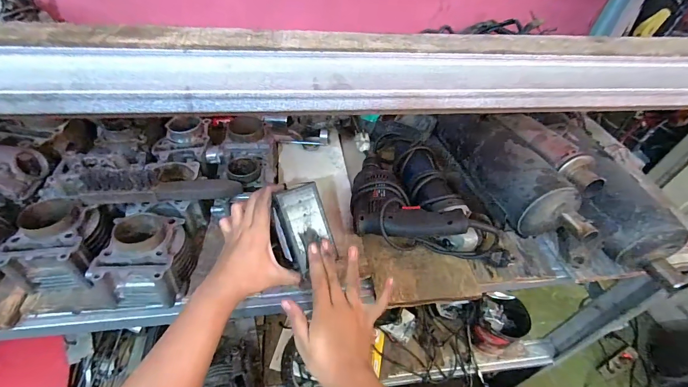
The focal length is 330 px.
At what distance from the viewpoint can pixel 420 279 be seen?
0.543 metres

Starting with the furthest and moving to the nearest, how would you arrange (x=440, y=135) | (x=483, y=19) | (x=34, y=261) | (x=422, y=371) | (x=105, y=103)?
(x=422, y=371)
(x=483, y=19)
(x=440, y=135)
(x=34, y=261)
(x=105, y=103)

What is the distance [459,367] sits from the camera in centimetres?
100.9

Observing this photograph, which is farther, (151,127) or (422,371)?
(422,371)

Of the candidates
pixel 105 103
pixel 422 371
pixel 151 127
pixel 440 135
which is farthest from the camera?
pixel 422 371

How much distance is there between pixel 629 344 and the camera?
153.0 centimetres

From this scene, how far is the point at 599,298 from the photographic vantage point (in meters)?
0.910

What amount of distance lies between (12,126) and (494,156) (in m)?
0.883

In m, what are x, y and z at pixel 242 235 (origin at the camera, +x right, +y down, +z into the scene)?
(-0.139, 0.057, 0.456)

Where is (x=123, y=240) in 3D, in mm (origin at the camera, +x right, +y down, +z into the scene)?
(-325, 70, 491)

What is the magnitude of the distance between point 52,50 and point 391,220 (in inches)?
17.71

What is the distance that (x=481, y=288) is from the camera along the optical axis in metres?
0.560

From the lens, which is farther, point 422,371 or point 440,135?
point 422,371

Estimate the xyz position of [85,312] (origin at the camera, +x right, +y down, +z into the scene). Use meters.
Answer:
(-0.377, 0.174, 0.485)

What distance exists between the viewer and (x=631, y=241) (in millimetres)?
544

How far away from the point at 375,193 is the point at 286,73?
370mm

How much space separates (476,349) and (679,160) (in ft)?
4.278

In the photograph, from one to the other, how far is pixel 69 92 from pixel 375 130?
2.033 feet

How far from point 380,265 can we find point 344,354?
0.603ft

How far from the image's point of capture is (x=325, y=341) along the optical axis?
412 mm

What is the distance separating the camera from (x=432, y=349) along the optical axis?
1.009 meters

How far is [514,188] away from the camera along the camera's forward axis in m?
0.554

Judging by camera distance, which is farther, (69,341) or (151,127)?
(69,341)
